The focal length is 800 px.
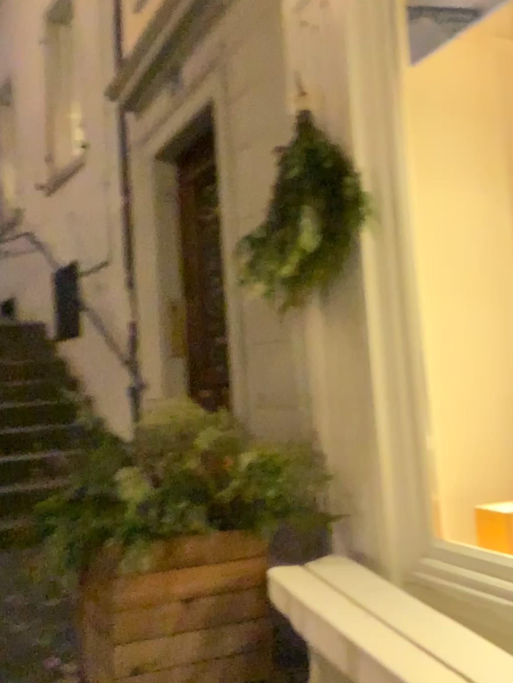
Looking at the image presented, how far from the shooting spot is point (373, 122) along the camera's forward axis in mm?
2522

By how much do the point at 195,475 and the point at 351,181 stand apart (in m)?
1.08

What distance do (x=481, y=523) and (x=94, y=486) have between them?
3.93 feet

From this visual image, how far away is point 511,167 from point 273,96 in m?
0.99

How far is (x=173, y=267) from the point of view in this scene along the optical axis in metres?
4.69

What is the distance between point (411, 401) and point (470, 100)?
1.05 metres

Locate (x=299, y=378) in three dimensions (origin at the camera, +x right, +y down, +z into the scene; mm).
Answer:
(164, 141, 3073)

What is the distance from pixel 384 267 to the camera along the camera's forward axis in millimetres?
2485

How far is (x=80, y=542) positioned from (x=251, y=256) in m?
1.07

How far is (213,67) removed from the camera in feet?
12.4

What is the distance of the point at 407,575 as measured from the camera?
2.42 metres

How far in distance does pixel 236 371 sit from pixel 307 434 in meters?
0.66

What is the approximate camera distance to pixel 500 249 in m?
2.67

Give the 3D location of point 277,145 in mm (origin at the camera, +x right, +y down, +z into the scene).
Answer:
(82, -784, 3130)

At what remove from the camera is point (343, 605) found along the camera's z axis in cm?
221

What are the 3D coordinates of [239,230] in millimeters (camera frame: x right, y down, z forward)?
(-73, -488, 3472)

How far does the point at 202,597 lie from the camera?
2568 mm

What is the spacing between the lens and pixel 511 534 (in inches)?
88.4
